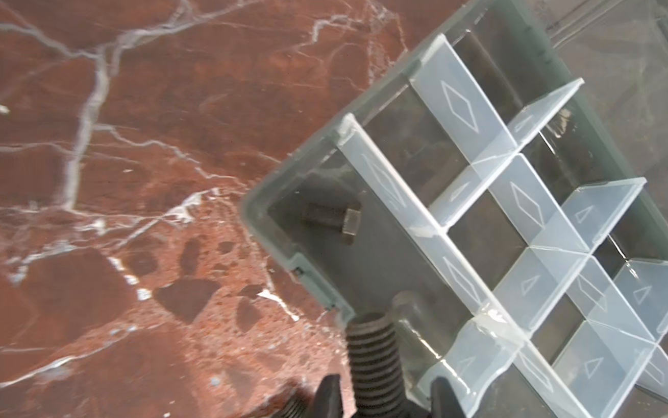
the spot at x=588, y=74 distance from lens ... 24.7 cm
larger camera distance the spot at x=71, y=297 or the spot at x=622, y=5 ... The spot at x=622, y=5
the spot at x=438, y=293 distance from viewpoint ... 22.3 cm
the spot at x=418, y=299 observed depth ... 22.1 cm
